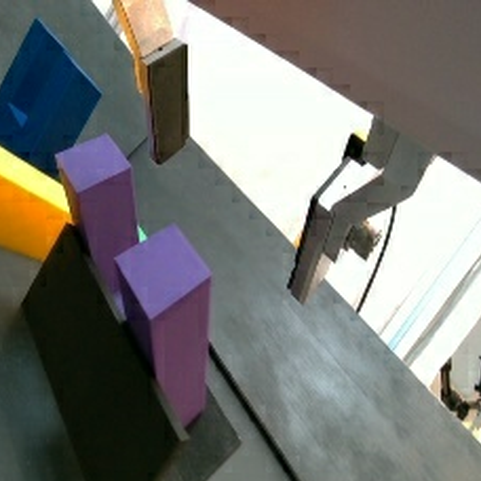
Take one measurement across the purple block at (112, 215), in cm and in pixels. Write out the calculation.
Physical size ≈ 3.0 cm
Edges: (79, 225), (134, 210)
Size in pixels = √((134 - 79)² + (225 - 210)²) = 57 px
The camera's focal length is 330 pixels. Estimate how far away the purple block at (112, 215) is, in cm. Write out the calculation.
Distance from the camera = focal length × physical size / size in pixels = 330 × 3.0 / 57 = 17.4 cm
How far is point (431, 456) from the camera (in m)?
0.350
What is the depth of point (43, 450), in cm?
14.5
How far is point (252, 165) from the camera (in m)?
0.665
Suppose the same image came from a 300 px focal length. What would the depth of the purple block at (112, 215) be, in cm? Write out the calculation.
Distance from the camera = focal length × physical size / size in pixels = 300 × 3.0 / 57 = 15.8 cm
